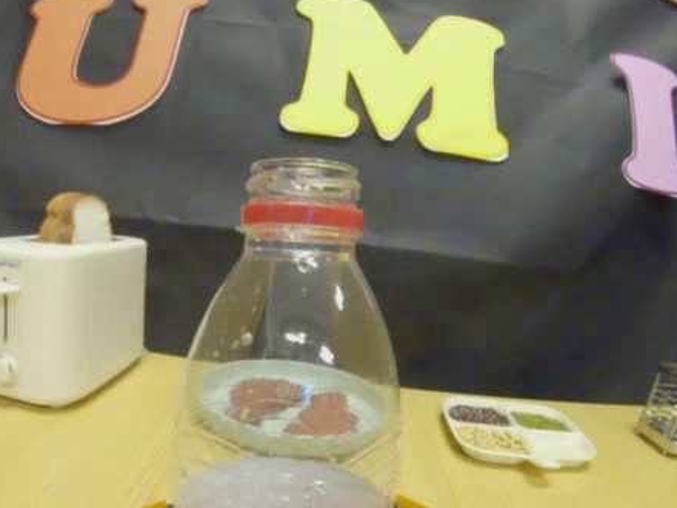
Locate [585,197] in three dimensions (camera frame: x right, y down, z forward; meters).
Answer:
(0.405, -0.116, 0.757)

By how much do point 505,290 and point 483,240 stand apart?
91 mm

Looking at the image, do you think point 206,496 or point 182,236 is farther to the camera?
point 182,236

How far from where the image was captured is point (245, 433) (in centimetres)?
9.7

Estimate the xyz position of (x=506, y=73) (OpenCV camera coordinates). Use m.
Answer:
(0.288, -0.354, 0.770)

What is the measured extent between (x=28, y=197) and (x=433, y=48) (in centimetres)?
73.5

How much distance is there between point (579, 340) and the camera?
29.53 inches

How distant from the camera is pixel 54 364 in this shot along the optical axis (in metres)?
0.383

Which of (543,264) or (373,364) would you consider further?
(543,264)

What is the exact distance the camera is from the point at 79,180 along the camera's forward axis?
75.7 cm

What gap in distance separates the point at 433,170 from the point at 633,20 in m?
0.621

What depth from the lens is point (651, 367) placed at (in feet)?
2.465

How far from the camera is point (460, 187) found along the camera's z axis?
2.492ft

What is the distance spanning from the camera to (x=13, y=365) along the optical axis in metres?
0.376

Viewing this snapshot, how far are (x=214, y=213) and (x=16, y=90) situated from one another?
18.40 inches

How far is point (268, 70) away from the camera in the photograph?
30.14 inches

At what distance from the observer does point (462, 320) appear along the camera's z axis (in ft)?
2.421

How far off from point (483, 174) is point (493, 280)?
188 millimetres

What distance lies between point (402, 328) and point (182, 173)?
1.440ft

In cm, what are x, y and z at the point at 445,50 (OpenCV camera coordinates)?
(18.3, -39.0, 76.2)

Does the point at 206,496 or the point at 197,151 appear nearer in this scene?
the point at 206,496
